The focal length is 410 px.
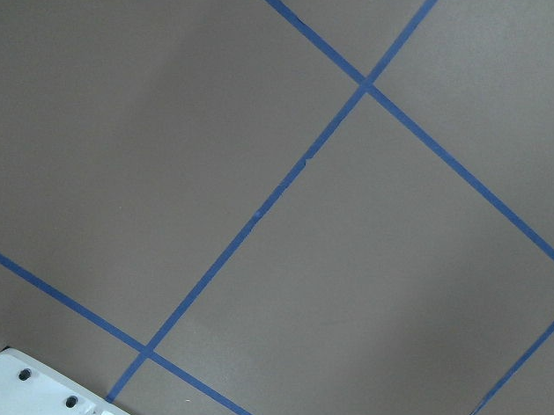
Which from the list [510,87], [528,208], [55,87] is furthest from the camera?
[528,208]

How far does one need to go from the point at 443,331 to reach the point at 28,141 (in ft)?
1.713

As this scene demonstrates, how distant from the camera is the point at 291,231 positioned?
46.7cm

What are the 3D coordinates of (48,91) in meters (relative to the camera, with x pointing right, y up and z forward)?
(-0.230, 0.117, 0.413)

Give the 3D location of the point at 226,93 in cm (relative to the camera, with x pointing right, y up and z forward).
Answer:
(-5.3, 12.0, 43.1)

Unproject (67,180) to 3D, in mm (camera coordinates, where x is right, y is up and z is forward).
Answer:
(-221, 28, 432)

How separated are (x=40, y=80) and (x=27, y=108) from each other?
3.2 cm

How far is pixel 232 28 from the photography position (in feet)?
1.374

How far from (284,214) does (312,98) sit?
129 mm

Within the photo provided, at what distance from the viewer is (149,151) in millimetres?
434

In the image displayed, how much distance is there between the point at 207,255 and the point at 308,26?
26.9cm

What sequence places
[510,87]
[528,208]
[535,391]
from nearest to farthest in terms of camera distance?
1. [510,87]
2. [528,208]
3. [535,391]

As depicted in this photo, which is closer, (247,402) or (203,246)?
(203,246)

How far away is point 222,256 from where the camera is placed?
464mm

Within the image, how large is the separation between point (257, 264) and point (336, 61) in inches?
9.38

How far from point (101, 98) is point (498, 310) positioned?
0.526 meters

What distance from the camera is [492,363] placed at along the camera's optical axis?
1.728 ft

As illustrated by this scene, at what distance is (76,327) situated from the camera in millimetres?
464

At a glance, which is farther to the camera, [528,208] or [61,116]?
[528,208]

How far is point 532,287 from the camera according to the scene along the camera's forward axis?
0.511m

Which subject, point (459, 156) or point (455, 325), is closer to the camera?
point (459, 156)

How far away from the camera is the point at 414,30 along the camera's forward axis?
43.7 cm

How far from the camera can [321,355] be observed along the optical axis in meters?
0.501
